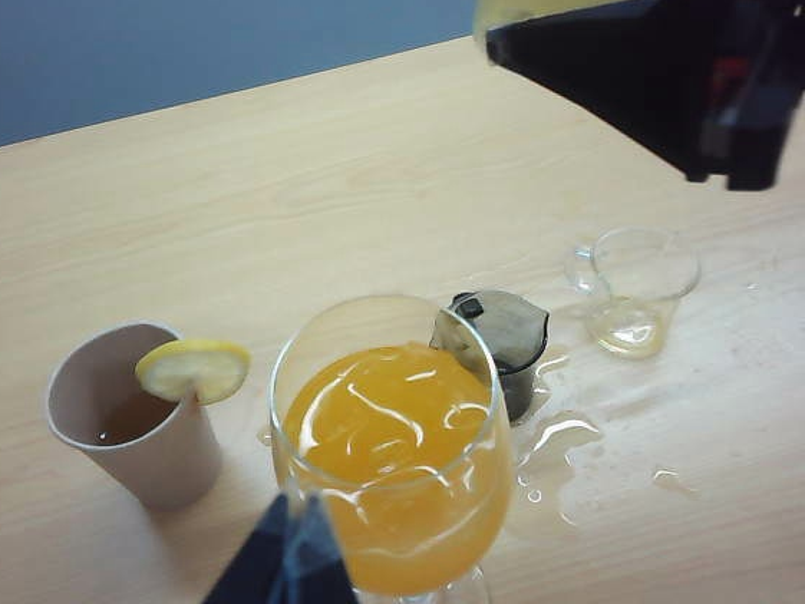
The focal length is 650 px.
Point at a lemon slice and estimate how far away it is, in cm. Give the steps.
Pixel: (191, 369)
Edges: (135, 373), (248, 373)
Span in the image = 248 - 135 = 113 px
Physical span ≈ 5.4 cm
Depth = focal length × physical span / span in the image = 650 × 5.4 / 113 = 31.1 cm
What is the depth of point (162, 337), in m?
0.350
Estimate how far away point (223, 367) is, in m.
0.319
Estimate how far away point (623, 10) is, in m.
0.184
